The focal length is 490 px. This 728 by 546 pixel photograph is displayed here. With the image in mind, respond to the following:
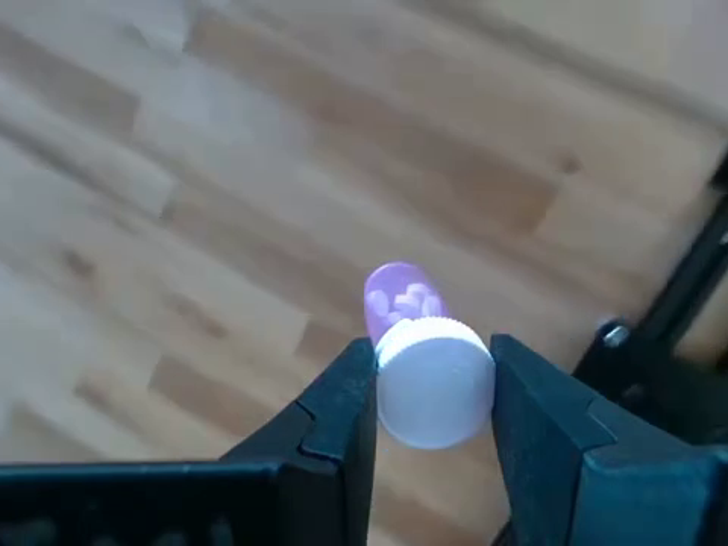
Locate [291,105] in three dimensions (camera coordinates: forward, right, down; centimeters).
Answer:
(35.7, -5.2, -12.1)

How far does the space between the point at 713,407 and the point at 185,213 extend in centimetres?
39.2

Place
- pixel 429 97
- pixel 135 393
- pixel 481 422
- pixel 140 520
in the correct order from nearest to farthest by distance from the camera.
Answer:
1. pixel 140 520
2. pixel 481 422
3. pixel 429 97
4. pixel 135 393

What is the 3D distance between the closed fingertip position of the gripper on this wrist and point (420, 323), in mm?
10

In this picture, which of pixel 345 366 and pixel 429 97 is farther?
pixel 429 97

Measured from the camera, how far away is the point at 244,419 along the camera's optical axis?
409 millimetres

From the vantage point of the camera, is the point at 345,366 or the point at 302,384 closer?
the point at 345,366

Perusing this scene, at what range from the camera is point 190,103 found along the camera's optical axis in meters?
0.38

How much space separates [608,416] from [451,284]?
284mm

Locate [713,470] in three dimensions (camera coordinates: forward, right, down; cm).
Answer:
(3.8, 2.8, 1.6)

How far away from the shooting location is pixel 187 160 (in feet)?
1.26

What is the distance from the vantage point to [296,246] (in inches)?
14.71

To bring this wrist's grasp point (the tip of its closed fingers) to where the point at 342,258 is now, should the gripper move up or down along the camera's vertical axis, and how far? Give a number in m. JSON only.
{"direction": "up", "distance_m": 0.029}

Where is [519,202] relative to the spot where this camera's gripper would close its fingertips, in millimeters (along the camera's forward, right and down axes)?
(222, 90, -67)

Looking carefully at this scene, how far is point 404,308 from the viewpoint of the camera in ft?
0.40

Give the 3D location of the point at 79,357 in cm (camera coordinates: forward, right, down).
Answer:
(43.9, -24.9, 7.4)

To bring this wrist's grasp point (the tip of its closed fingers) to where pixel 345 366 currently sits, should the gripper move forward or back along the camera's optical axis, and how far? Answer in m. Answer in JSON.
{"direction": "back", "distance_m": 0.020}

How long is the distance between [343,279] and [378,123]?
115 millimetres

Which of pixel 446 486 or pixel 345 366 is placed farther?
pixel 446 486

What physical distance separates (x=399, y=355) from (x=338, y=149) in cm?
27.8

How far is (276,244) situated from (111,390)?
20.7cm

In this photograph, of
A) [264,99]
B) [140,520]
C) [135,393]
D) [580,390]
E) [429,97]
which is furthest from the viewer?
[135,393]

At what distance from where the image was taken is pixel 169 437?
430mm

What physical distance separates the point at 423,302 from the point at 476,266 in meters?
0.23

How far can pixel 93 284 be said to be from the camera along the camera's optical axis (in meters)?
0.42

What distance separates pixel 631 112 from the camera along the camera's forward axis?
305 millimetres

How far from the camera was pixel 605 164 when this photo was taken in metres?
0.31
